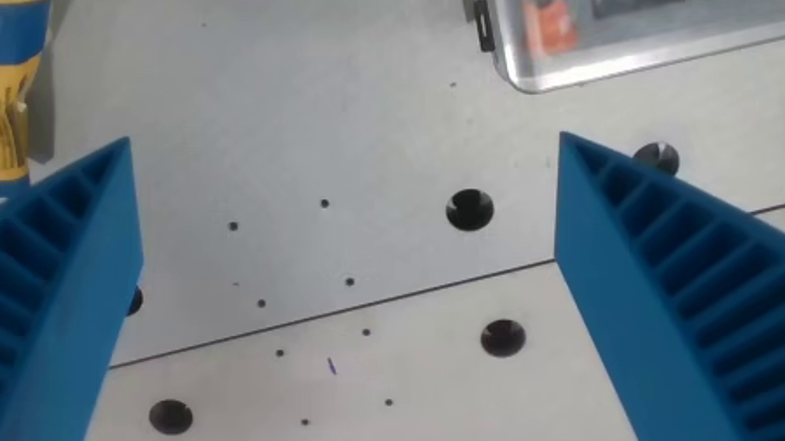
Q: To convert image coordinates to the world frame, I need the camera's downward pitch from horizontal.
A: about 61 degrees
